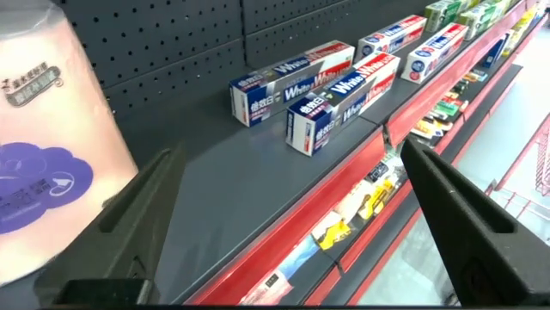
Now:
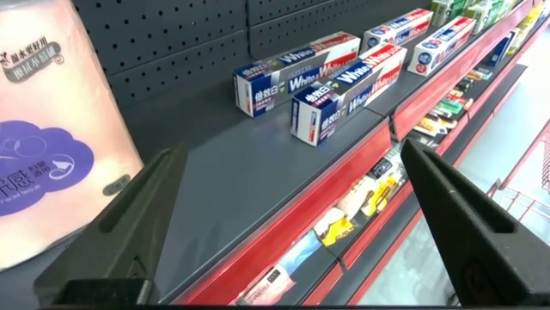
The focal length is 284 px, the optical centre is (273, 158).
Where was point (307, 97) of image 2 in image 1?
[301, 109]
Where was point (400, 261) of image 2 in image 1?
[398, 262]
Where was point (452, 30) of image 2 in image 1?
[445, 37]
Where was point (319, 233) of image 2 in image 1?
[316, 237]
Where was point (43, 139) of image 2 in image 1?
[43, 158]
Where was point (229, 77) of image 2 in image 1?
[225, 88]
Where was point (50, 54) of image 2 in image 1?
[50, 78]
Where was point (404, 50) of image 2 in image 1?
[397, 59]
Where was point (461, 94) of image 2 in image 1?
[456, 96]
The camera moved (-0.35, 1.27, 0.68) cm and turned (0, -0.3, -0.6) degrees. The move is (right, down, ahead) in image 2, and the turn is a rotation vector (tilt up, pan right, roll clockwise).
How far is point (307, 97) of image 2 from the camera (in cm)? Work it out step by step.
Match in image 1: (301, 109)
Lens distortion: small
Without the rotation = (301, 109) rotated by (0, 0.3, 0.6) degrees = (303, 109)
Shift in y = 109 − 97 = 12 px
Pixels from centre = 109 − 158 = -49 px
Depth = (focal length × move down − pixels from centre × move ahead) ÷ shift = (284 × 1.27 − (-49) × 0.68) ÷ 12 = (360.68 − (-33.32)) ÷ 12 = 394 ÷ 12 = 32.8 cm
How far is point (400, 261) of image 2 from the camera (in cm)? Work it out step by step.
Match in image 1: (398, 262)
Lens distortion: small
Without the rotation = (398, 262) rotated by (0, 0.3, 0.6) degrees = (399, 264)
Shift in y = 264 − 261 = 3 px, too small to triangulate
Estimated depth ≈ 117.5 cm
